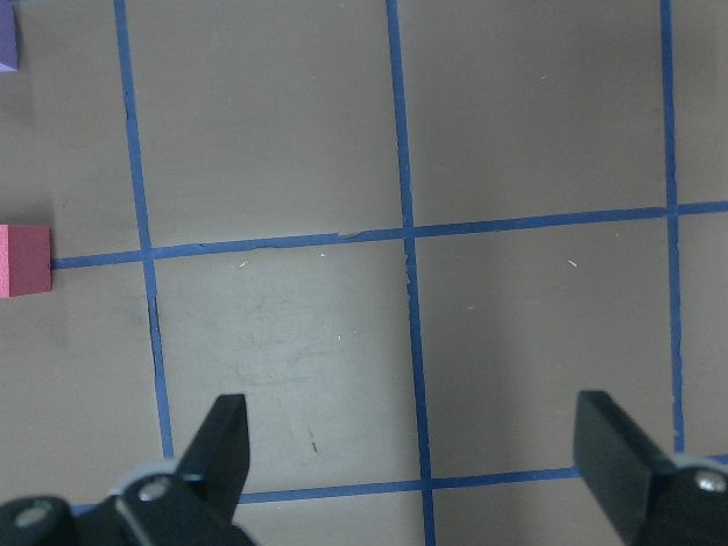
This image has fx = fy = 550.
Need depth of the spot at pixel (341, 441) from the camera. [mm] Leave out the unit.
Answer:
512
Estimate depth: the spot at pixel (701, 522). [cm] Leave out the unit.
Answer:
8.7
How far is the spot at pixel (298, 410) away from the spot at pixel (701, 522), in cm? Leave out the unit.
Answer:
44.8
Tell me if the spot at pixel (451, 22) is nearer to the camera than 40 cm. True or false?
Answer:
false
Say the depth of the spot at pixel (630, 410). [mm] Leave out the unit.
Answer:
505
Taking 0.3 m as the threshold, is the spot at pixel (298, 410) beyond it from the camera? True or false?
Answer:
true
